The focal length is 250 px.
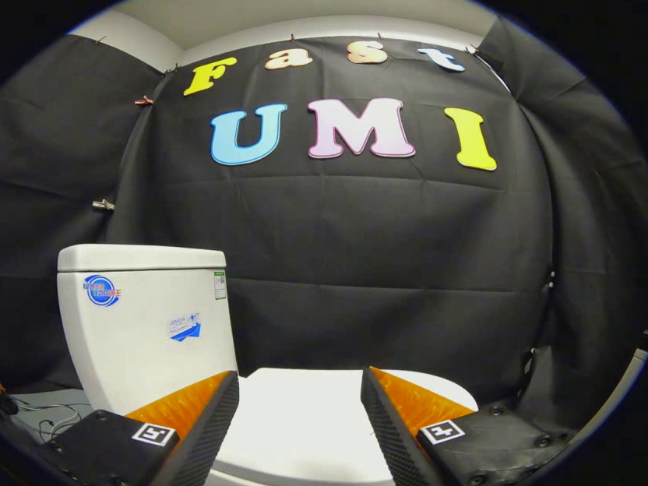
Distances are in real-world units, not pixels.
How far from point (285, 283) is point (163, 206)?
618 millimetres

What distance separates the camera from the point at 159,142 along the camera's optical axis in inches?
36.44

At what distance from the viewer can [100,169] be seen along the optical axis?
762mm

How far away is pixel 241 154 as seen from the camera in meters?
0.861

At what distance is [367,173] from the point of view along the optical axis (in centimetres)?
80.0

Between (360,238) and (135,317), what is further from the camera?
(360,238)

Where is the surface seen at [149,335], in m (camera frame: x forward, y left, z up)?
(0.256, 0.227, -0.134)

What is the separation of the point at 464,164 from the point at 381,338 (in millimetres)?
734

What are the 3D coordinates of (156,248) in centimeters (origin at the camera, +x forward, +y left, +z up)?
(30.6, 23.6, -0.2)

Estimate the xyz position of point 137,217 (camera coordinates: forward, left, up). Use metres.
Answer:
(0.868, 0.778, 0.147)

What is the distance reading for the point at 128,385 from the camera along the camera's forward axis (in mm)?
189

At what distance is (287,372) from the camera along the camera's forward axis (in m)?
0.395

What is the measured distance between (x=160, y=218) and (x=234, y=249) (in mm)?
382

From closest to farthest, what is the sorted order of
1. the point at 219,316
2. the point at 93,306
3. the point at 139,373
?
the point at 93,306
the point at 139,373
the point at 219,316

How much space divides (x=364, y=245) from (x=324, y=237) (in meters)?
0.124

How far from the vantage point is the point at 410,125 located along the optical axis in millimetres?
810

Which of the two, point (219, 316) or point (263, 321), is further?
point (263, 321)

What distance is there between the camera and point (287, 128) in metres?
0.856

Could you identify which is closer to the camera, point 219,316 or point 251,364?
point 219,316

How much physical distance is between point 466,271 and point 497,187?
377 millimetres

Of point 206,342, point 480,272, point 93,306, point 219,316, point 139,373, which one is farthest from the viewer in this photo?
point 480,272

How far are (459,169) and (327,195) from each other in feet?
1.579

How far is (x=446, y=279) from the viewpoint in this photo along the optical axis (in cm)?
72.7
